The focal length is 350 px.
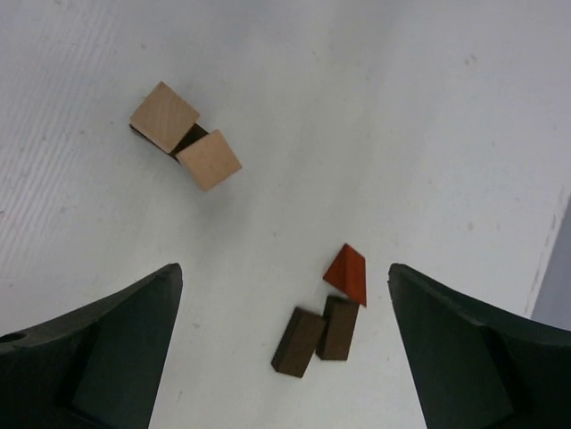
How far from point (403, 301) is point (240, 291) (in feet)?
0.64

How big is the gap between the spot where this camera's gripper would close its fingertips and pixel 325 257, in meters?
0.18

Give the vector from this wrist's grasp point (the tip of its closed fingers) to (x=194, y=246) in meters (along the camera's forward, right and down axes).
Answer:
(0.134, -0.077, 0.003)

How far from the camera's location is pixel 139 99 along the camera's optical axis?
0.25 meters

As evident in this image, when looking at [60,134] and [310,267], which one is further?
[310,267]

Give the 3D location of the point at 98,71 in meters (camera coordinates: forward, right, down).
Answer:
(0.243, -0.136, -0.104)

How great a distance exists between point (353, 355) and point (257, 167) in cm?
21.1

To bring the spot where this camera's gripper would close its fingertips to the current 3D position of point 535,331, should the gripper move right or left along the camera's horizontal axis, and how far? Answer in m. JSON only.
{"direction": "right", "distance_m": 0.053}

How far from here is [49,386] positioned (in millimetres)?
66

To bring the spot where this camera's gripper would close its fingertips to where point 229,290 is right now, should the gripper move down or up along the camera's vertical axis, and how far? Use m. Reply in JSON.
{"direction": "down", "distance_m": 0.041}

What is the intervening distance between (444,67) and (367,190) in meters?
0.16

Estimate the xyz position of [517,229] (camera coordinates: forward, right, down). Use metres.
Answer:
(0.435, 0.282, 0.011)

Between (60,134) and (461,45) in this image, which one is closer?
(60,134)

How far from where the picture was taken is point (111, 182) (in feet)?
0.83

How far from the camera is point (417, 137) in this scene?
1.175 ft

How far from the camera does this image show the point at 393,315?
36.6 cm

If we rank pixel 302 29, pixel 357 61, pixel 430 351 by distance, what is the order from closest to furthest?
pixel 430 351 < pixel 302 29 < pixel 357 61

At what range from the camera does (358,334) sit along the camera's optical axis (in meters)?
0.35

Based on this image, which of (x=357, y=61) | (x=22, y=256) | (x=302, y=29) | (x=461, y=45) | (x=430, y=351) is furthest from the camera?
(x=461, y=45)

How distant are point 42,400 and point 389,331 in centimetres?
34.7

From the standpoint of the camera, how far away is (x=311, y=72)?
1.003ft

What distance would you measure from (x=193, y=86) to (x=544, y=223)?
0.46 m

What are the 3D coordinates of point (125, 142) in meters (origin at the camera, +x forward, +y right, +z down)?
(0.255, -0.122, -0.057)

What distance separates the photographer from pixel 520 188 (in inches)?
16.94

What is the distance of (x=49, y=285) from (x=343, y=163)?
25.4cm

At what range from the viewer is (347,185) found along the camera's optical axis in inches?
13.02

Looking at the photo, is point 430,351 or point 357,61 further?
point 357,61
